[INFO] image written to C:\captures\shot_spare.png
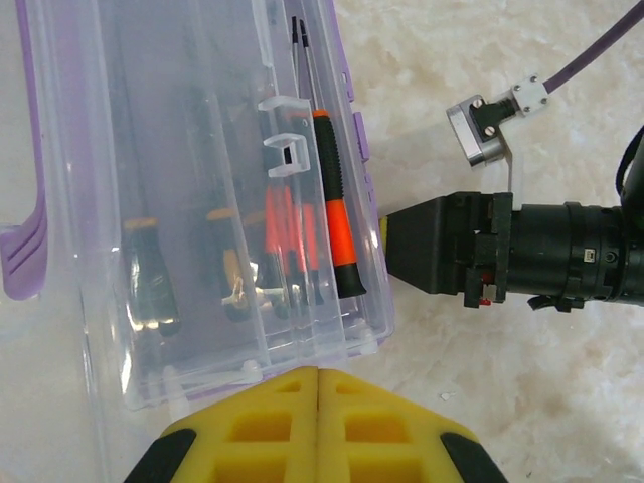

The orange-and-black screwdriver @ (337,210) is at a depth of 19.8 centimetres.
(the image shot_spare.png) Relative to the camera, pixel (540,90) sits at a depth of 21.6 centimetres.
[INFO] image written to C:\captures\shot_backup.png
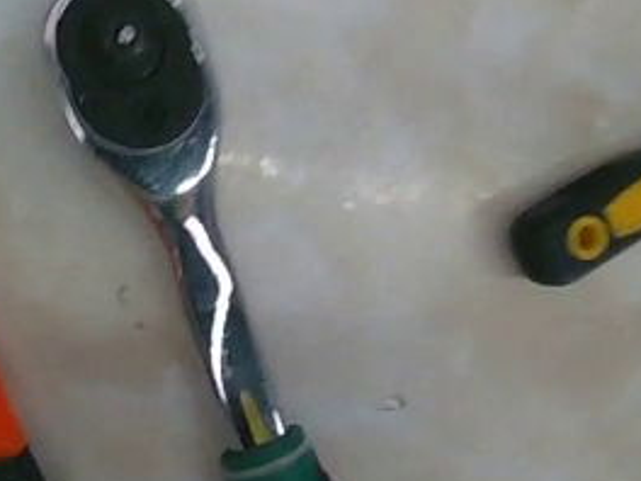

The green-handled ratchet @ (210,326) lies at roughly 17.4 centimetres from the camera.
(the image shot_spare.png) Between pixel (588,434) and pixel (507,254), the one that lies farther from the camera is pixel (588,434).
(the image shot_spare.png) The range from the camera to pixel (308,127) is 20.0 centimetres.
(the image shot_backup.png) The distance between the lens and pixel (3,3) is 16.3 centimetres.
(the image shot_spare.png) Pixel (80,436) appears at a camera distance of 25.5 centimetres.
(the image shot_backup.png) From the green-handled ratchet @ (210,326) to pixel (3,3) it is 6.7 centimetres.
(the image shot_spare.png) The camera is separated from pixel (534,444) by 35.3 centimetres.
